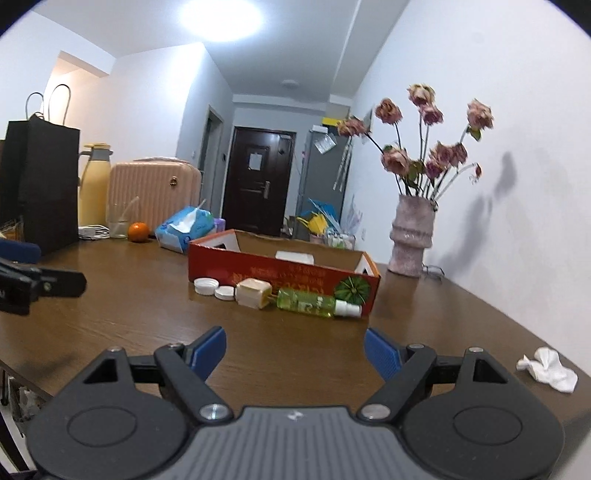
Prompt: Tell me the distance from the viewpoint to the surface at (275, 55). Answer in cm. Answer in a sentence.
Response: Seen from the camera, the surface at (275, 55) lies at a depth of 271.7 centimeters.

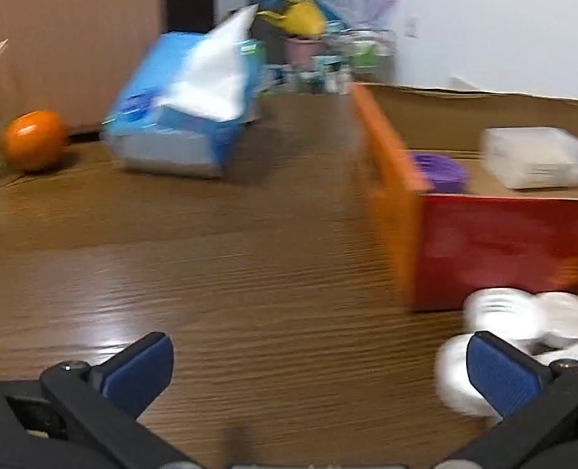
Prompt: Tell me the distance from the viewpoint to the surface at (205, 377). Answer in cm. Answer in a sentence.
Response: Seen from the camera, the surface at (205, 377) lies at a depth of 21.2 centimeters.

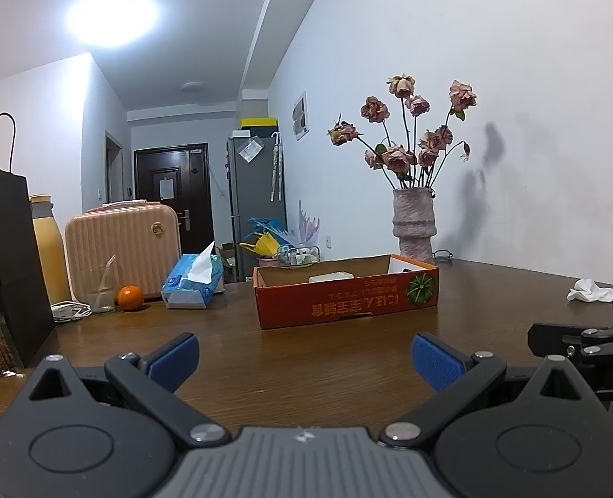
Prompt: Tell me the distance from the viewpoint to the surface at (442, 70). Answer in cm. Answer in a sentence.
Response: Seen from the camera, the surface at (442, 70) lies at a depth of 100.1 centimeters.

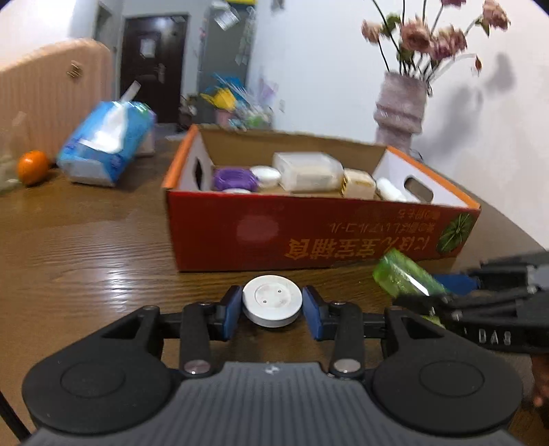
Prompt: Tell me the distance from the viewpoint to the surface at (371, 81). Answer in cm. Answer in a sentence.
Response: Seen from the camera, the surface at (371, 81) lies at a depth of 92.2 centimeters.

